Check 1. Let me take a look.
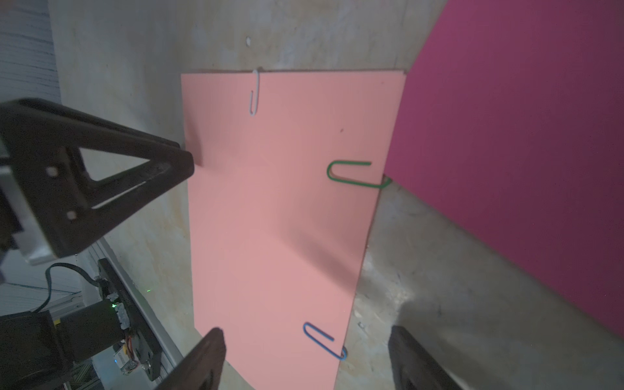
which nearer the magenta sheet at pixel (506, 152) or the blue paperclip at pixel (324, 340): the magenta sheet
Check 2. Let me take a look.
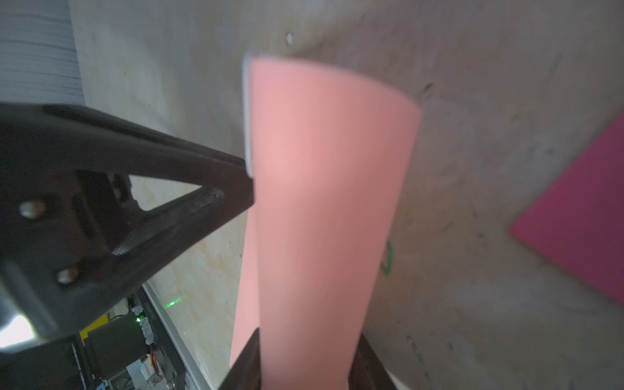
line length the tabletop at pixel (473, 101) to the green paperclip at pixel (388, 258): 5.1 cm
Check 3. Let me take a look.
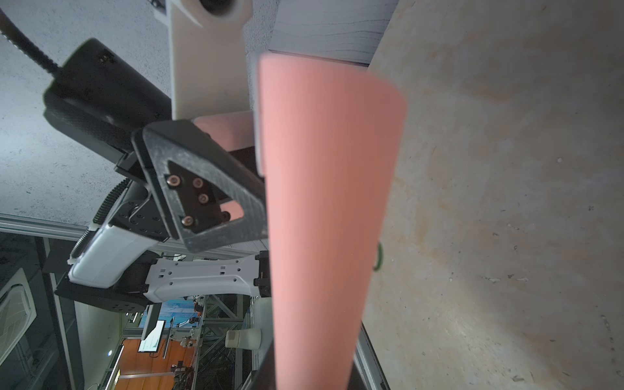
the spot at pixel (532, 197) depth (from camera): 20.2 cm
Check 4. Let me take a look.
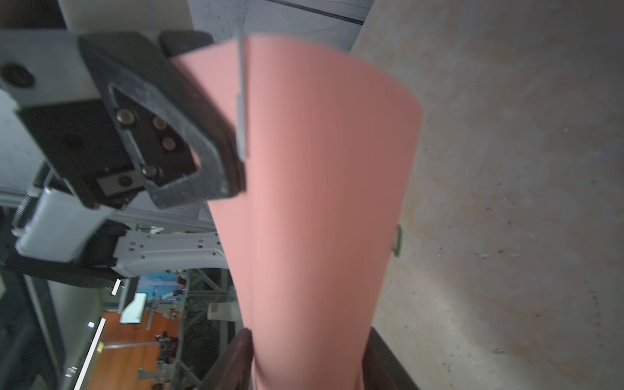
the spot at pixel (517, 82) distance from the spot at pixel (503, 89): 1.1 cm
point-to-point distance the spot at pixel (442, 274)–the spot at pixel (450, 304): 2.8 cm
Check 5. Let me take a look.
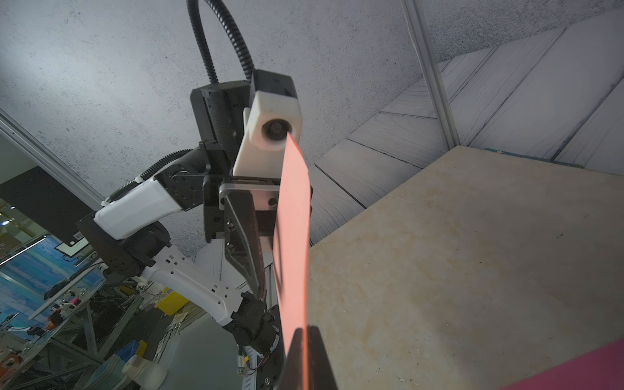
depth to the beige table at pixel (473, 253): 42.5 cm
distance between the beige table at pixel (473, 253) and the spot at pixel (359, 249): 25.4 cm
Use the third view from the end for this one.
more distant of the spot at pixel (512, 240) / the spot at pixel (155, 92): the spot at pixel (512, 240)
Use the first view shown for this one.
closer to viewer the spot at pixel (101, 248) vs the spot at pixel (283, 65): the spot at pixel (283, 65)
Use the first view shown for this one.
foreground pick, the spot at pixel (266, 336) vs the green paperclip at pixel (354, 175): the green paperclip at pixel (354, 175)
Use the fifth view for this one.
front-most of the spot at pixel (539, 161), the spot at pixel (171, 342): the spot at pixel (539, 161)
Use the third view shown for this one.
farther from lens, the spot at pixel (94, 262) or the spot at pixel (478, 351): the spot at pixel (94, 262)
